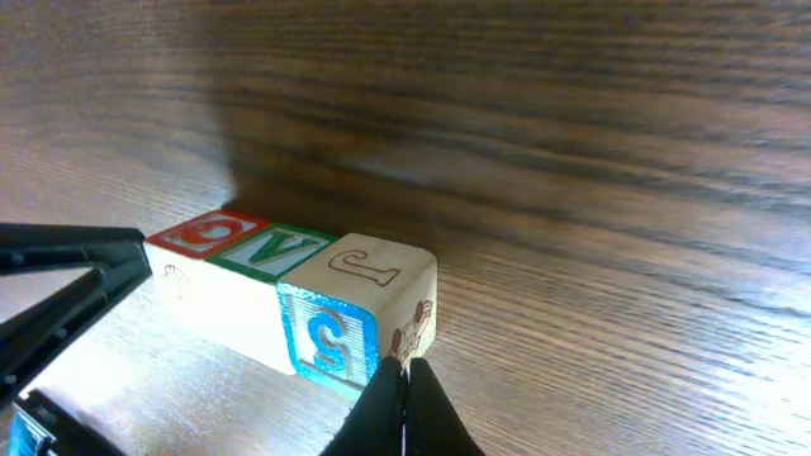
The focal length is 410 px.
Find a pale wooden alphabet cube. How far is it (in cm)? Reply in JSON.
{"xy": [359, 293], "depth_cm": 9.5}
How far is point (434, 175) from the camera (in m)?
0.10
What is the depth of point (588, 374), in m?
0.10
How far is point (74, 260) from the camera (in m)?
0.12
